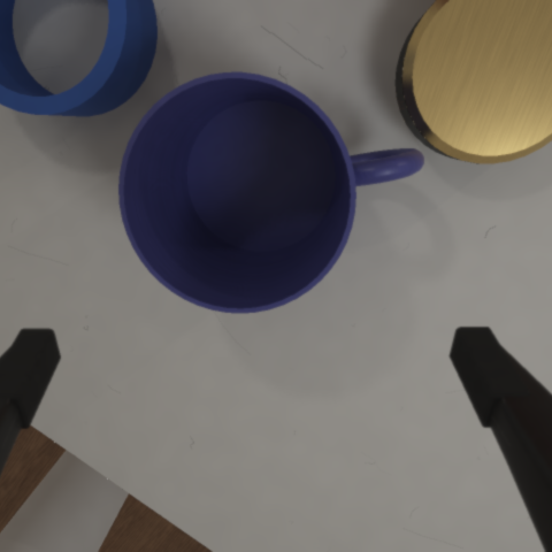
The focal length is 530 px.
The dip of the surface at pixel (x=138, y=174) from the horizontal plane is 90 deg.
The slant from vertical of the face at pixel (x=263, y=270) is 3 deg.
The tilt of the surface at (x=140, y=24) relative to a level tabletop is 90 deg.
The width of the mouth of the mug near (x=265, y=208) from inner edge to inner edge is 9 centimetres.
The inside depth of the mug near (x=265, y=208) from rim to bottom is 9 centimetres.
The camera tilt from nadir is 16 deg.
